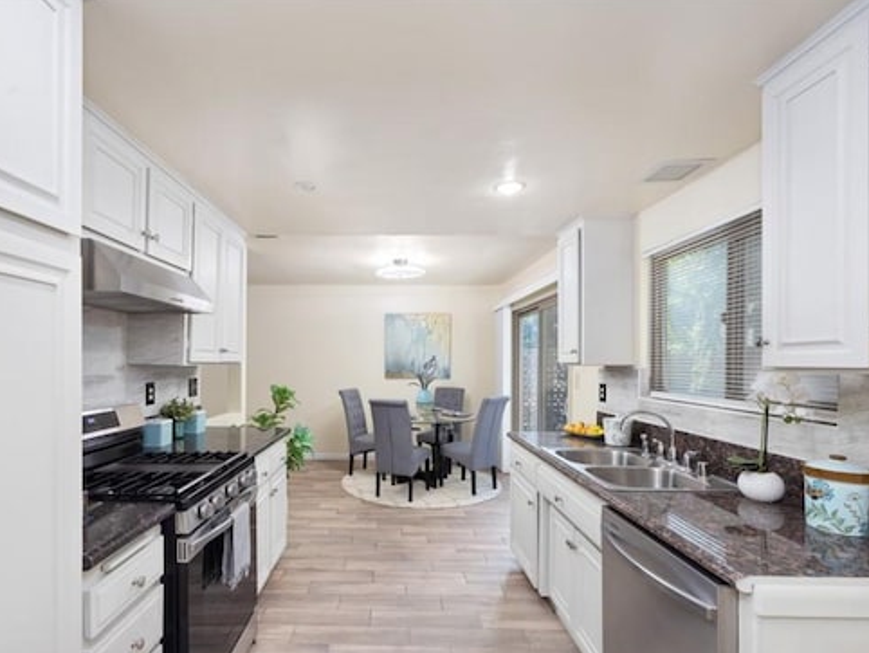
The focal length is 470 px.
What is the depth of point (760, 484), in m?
1.681
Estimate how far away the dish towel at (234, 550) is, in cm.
196.5
